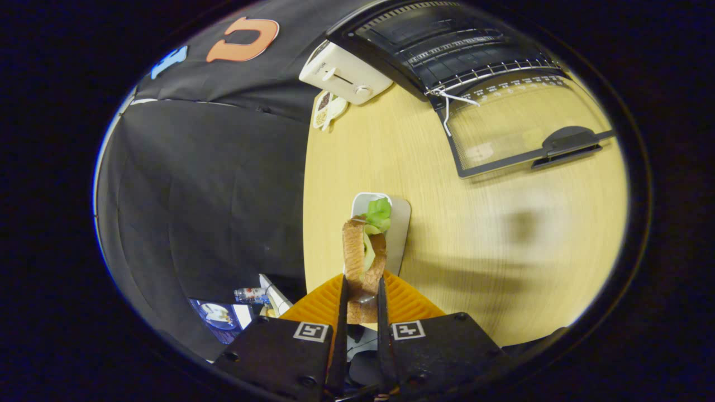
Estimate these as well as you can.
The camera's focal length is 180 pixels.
Please report the distance between the lens and the point at [338, 95]. Report lengths in centimeters. Answer: about 31 cm
how far past the small white rectangular plate @ [397, 234] is the point at [342, 131], depth-wise
Report lengths in centimeters. Answer: about 19 cm
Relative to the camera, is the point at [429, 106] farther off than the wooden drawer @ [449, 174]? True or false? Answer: This image doesn't seem to have a wooden drawer in it.
is the pale wood-grain counter @ [503, 234] further away than 6 cm from cam
True or false? Answer: true
